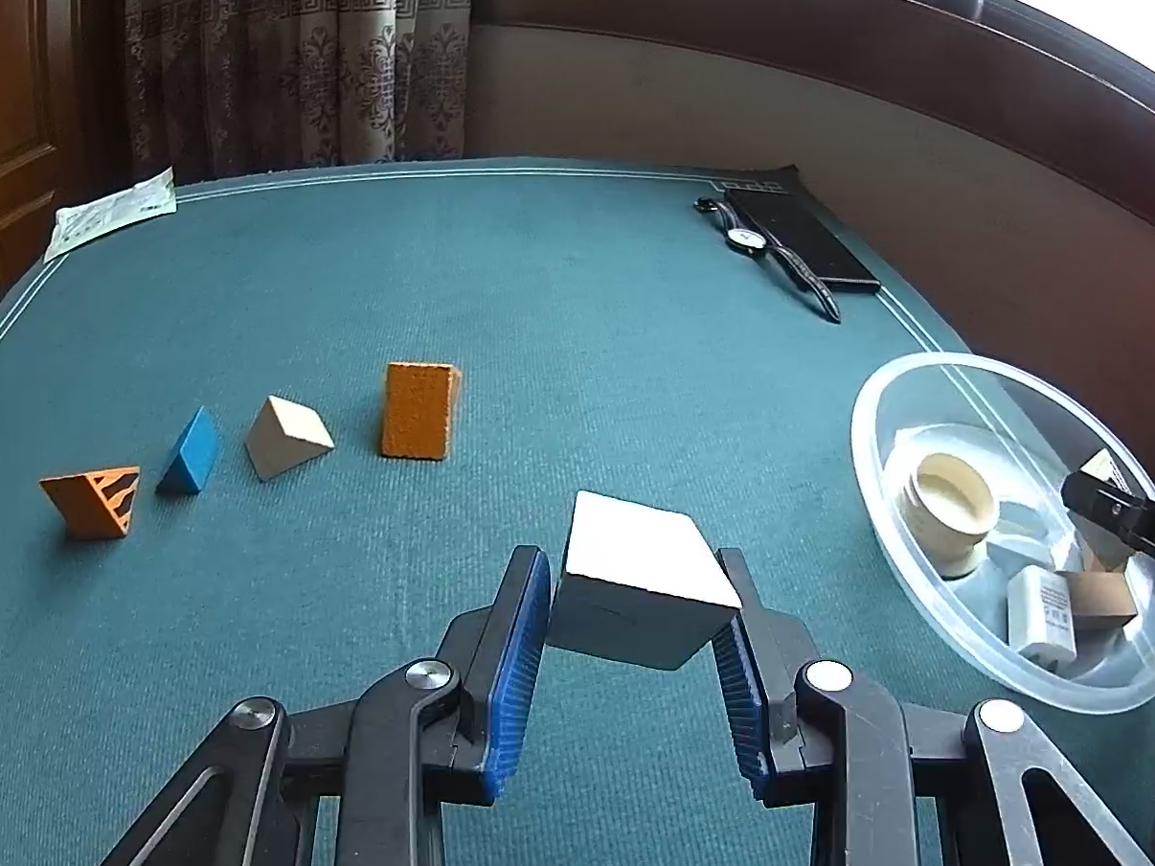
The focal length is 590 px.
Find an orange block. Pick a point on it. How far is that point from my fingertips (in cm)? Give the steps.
Where the fingertips would meet: at (622, 561), depth ≈ 13.1 cm
Orange block: at (419, 412), depth ≈ 24.5 cm
Forward = object depth - fingertip depth = 24.5 - 13.1 = 11.4 cm
Right of the fingertips ≈ -8.8 cm
Down from the fingertips ≈ -3.3 cm
Distance = sqrt(forward^2 + right^2 + down^2) = sqrt(11.4^2 + (-8.8)^2 + (-3.3)^2) = 14.8 cm
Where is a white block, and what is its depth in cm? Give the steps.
Position in the image: (645, 575)
Edges: (563, 567), (740, 610)
Apparent size = sqrt((740 - 563)^2 + (610 - 567)^2) = 182 px
Actual size ≈ 3.0 cm
Depth = focal length * actual size / apparent size = 590 * 3.0 / 182 = 9.7 cm
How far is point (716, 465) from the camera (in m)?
0.27
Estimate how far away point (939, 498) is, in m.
0.24
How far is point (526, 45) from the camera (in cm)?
62.8
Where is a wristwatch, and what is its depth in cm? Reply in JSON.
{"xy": [753, 239], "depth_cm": 44.0}
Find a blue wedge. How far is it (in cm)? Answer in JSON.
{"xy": [191, 451], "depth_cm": 19.8}
